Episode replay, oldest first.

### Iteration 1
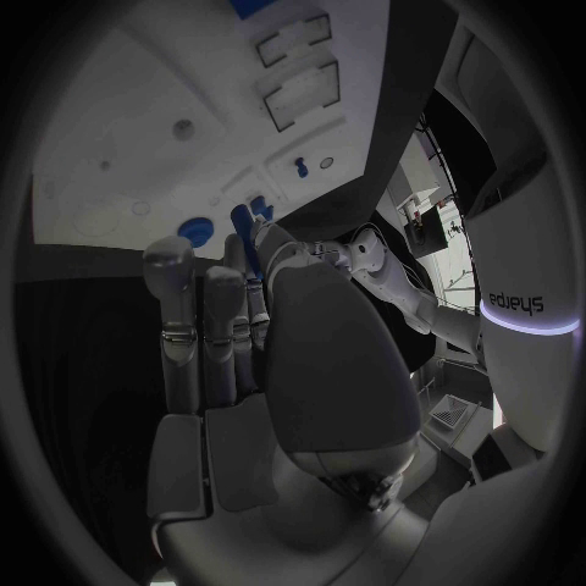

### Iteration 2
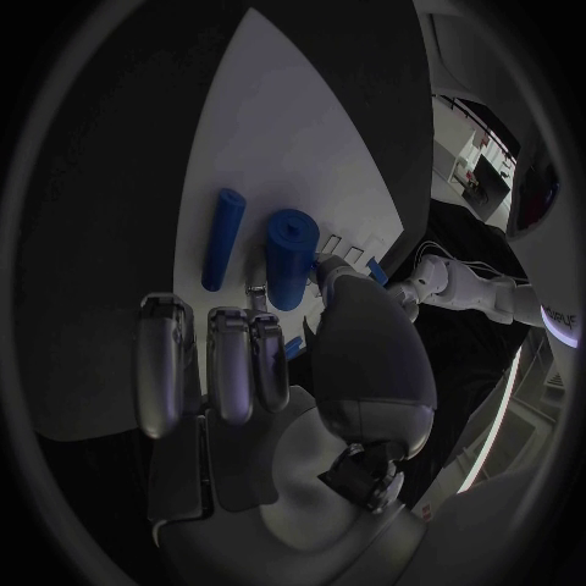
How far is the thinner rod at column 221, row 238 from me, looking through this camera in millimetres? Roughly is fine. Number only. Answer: 79
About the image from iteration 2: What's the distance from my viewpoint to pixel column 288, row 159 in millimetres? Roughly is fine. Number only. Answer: 82
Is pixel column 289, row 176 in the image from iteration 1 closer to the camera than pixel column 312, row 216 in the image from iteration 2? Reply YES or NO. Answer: NO
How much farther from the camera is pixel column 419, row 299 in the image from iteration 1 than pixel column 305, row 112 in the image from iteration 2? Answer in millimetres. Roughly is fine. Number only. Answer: 396
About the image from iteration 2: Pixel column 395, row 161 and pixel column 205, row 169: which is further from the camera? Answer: pixel column 395, row 161
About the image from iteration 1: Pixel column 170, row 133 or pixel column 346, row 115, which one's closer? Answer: pixel column 170, row 133
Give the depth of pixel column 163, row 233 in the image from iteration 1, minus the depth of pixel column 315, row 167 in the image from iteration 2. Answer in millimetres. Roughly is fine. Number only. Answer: 111
